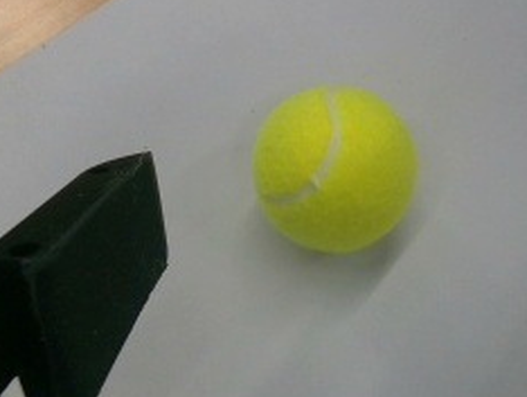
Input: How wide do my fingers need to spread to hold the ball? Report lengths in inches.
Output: Roughly 2.4 in.
